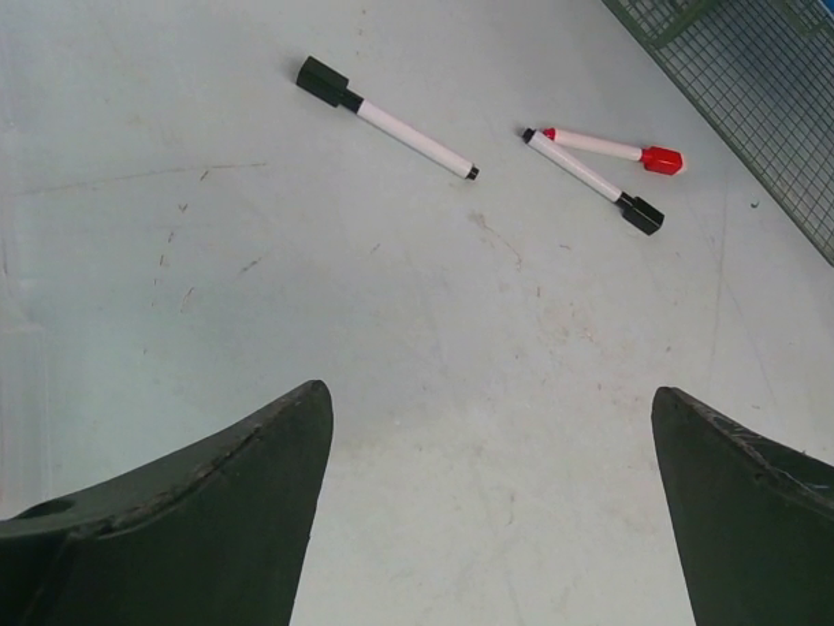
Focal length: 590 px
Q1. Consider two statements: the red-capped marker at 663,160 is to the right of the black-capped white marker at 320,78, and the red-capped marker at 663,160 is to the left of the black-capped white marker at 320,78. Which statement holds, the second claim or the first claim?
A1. The first claim.

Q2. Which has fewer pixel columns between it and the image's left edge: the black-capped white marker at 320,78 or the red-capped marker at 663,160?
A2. The black-capped white marker.

